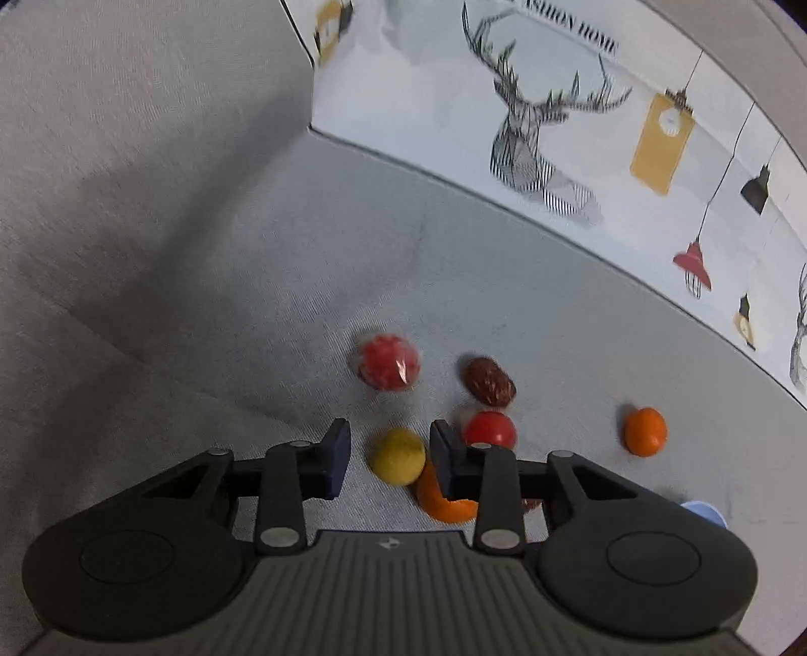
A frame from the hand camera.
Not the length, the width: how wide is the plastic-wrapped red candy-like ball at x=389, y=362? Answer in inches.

Best guess: 1.2 inches.

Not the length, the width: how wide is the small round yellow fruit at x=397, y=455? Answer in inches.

Best guess: 1.1 inches.

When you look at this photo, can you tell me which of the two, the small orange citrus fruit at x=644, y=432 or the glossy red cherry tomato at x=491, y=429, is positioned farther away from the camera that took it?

I'd go with the small orange citrus fruit.

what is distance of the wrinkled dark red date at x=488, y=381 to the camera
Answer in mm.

It's roughly 207 millimeters from the lens.

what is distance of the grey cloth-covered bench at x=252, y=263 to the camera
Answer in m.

0.207 meters, roughly.

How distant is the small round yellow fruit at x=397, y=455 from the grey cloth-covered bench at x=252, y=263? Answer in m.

I get 0.135 meters.

